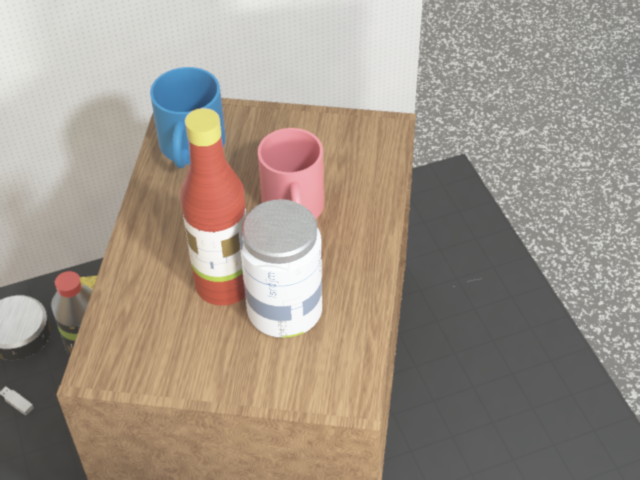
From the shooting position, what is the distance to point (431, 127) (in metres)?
2.651

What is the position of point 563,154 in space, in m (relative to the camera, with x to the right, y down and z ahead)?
(0.574, -0.202, 2.585)

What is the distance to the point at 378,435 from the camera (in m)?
1.028

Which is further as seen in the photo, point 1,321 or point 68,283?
point 1,321

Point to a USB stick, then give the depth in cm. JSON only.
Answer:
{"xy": [16, 400], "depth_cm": 137.5}

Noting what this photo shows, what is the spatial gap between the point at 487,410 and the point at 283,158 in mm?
426

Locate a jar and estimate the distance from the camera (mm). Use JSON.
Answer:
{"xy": [282, 267], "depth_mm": 1004}

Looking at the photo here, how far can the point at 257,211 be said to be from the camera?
1.025 m

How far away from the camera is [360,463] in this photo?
3.521 ft

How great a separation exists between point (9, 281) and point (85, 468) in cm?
70.7

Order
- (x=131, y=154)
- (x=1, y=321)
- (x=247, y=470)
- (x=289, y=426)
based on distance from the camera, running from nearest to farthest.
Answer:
(x=289, y=426) → (x=247, y=470) → (x=1, y=321) → (x=131, y=154)

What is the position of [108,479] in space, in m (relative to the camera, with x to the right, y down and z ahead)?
(-0.226, 0.256, 1.174)

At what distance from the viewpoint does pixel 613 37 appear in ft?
9.370

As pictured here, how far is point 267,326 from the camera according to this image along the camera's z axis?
3.529 ft

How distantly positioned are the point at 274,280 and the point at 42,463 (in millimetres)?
488

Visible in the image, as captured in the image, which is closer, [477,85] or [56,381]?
[56,381]

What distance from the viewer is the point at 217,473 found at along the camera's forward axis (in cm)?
113.0

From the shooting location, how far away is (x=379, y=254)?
115.8 centimetres

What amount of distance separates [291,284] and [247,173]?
0.824ft
